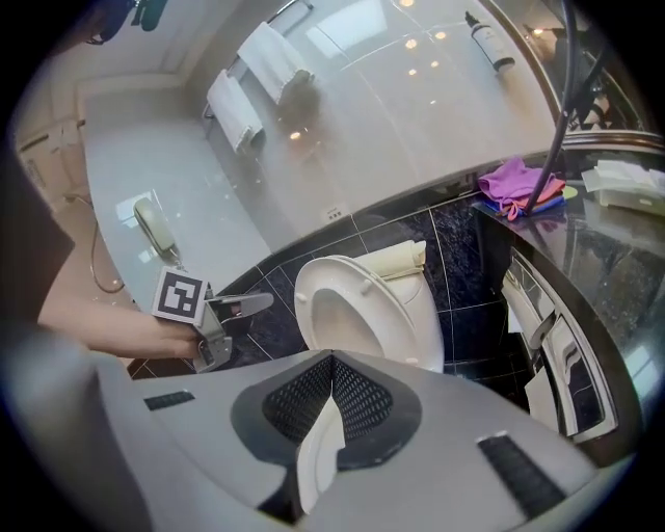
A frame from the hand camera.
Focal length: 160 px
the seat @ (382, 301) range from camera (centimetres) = 35
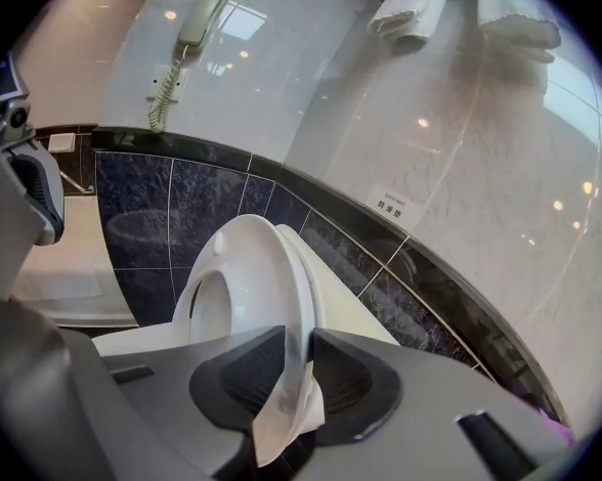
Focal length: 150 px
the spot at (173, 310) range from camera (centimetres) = 60
